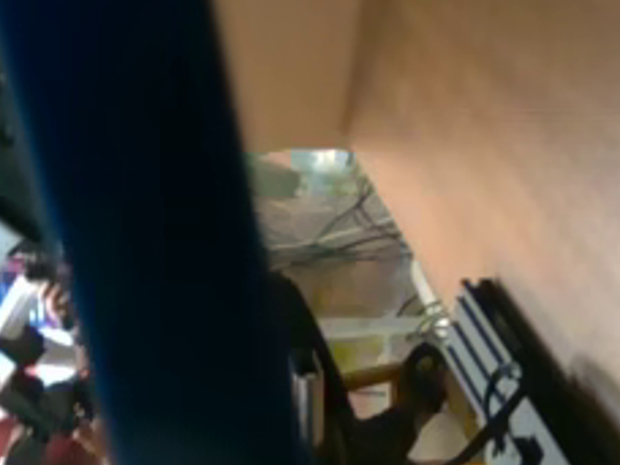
What is the depth value of the spot at pixel 292,164? Report lengths in m. Just the number.
2.693

What is the depth value of the spot at pixel 569,61? Report lengths in m. Just the number.
0.485

What is the depth value of the spot at pixel 363,9? Report lengths in m. Just the number.
0.835

What is the depth value of the spot at pixel 327,61? Report lengths in m. Just the number.
0.865

